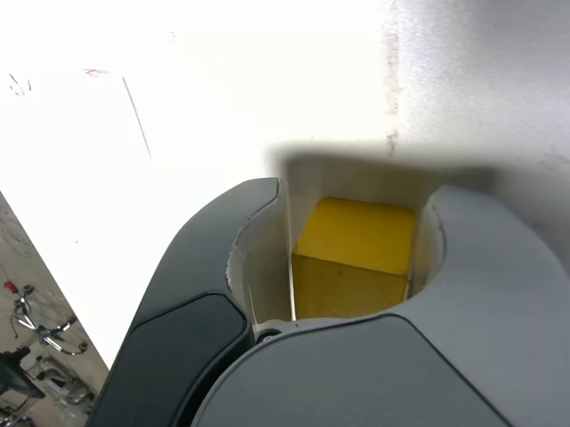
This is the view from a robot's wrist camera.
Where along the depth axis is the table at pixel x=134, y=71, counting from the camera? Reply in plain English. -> The camera is 6.1 inches from the table at pixel x=134, y=71.
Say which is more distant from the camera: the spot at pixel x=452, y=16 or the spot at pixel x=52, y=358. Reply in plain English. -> The spot at pixel x=52, y=358.
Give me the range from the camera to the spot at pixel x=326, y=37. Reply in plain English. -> 4.6 inches or so.
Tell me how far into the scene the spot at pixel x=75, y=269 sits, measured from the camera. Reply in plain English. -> Roughly 11.3 inches.
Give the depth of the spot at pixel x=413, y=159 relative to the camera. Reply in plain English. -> About 5.1 inches from the camera.
